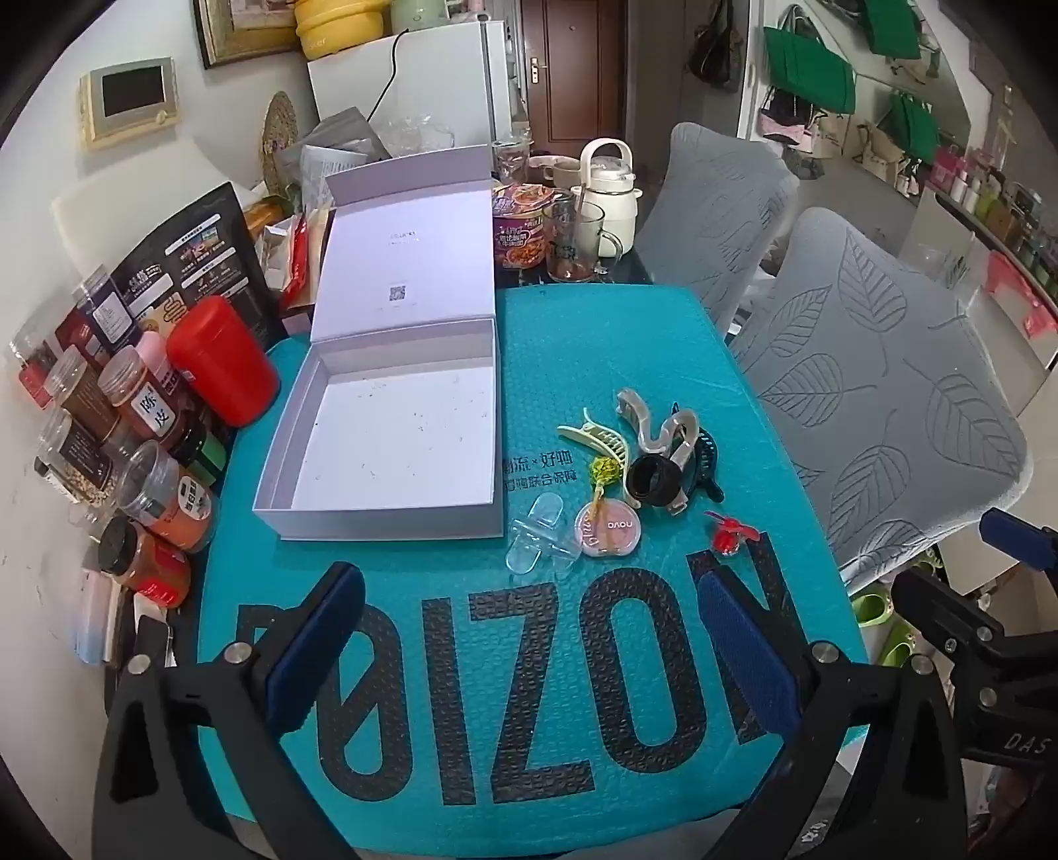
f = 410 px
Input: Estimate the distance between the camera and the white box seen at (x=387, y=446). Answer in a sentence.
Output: That's 15.5 in.
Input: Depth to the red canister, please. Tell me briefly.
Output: Around 13.4 in.
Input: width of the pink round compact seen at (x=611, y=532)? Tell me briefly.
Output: About 2.1 in across.
